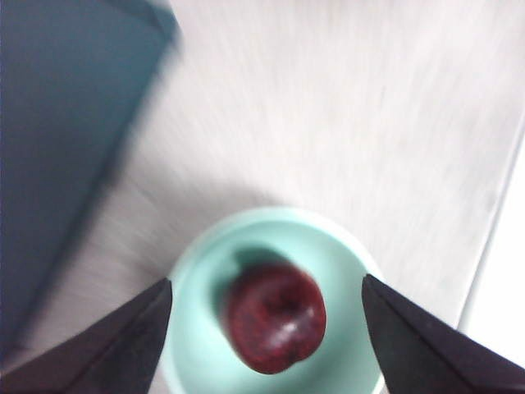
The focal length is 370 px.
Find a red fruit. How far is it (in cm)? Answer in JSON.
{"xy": [274, 313], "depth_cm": 19.3}
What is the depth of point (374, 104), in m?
0.274
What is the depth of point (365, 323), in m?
0.216
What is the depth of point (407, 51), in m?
0.282
